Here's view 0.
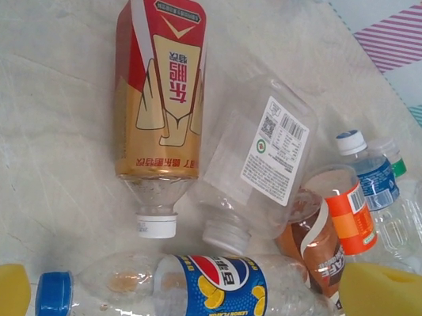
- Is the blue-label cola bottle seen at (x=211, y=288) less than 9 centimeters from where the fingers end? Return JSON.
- {"estimate": false}
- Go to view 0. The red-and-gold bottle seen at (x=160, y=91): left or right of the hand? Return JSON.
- {"estimate": "left"}
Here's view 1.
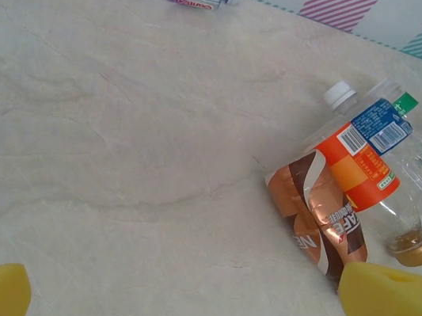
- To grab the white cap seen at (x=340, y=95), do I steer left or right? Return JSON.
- {"estimate": "right"}
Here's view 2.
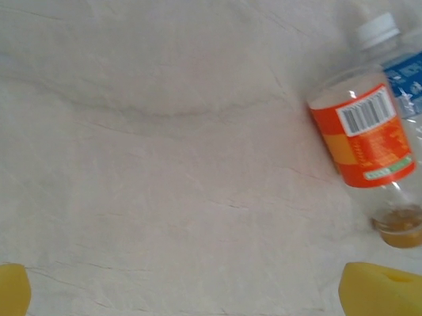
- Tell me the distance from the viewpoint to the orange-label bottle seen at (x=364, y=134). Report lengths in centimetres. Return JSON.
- {"estimate_cm": 23.4}
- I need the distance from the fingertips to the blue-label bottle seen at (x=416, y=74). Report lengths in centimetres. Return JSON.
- {"estimate_cm": 27.3}
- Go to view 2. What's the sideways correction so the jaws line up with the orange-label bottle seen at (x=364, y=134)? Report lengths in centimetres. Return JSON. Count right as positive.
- {"right_cm": 13.9}
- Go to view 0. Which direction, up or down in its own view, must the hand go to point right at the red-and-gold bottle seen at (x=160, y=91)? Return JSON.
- {"estimate": "up"}
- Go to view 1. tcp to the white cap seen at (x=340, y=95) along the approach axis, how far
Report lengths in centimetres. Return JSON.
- {"estimate_cm": 27.2}
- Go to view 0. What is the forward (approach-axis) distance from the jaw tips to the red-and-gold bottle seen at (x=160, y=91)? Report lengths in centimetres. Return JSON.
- {"estimate_cm": 14.8}
